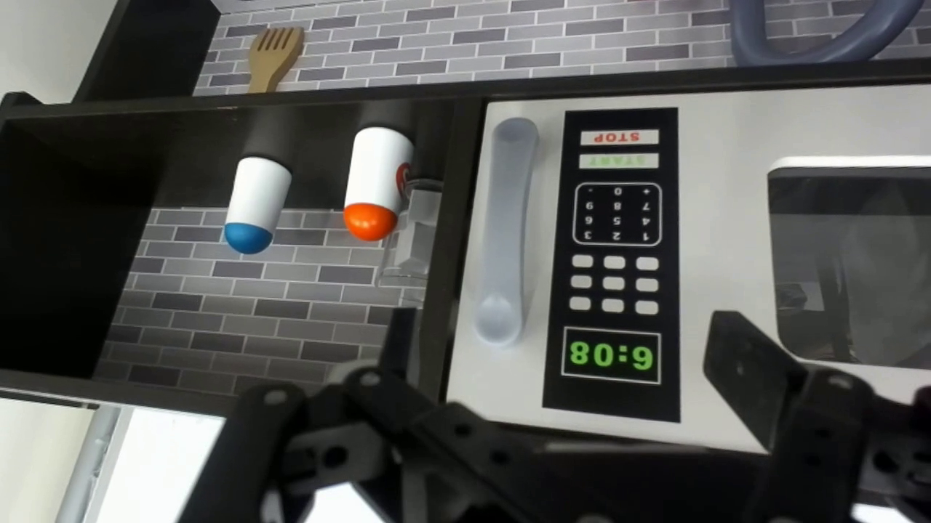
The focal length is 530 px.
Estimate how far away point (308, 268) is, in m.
0.39
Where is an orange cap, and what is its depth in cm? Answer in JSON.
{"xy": [369, 220], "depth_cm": 27.3}
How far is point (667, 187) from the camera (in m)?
0.22
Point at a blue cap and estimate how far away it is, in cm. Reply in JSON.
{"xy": [247, 237], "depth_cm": 32.2}
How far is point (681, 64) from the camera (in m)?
0.37
